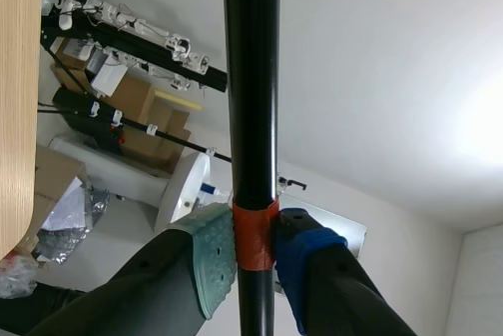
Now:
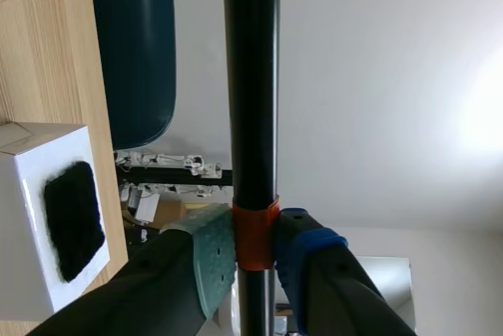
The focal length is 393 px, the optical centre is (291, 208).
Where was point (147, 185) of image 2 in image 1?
[115, 51]
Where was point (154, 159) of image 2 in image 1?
[131, 23]
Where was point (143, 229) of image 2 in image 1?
[96, 102]
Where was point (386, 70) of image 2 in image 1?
[437, 21]
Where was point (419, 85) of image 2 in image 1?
[463, 53]
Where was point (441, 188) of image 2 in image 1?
[429, 171]
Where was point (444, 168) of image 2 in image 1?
[442, 152]
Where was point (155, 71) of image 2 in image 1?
out of view
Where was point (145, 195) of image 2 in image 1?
[110, 62]
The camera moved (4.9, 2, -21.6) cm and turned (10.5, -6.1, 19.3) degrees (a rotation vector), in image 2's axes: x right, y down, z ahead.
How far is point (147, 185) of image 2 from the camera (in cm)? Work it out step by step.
Match in image 1: (115, 51)
Lens distortion: small
With the camera's turn undone = (115, 51) rotated by (-10.5, 6.1, -19.3) degrees = (142, 187)
Parallax in x = 142 − 147 = -5 px, too small to triangulate
Depth by eye ≈ 208.2 cm
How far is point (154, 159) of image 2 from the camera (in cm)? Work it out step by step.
Match in image 1: (131, 23)
Lens distortion: small
With the camera's turn undone = (131, 23) rotated by (-10.5, 6.1, -19.3) degrees = (149, 159)
Parallax in x = 149 − 154 = -5 px, too small to triangulate
Depth by eye ≈ 188.4 cm
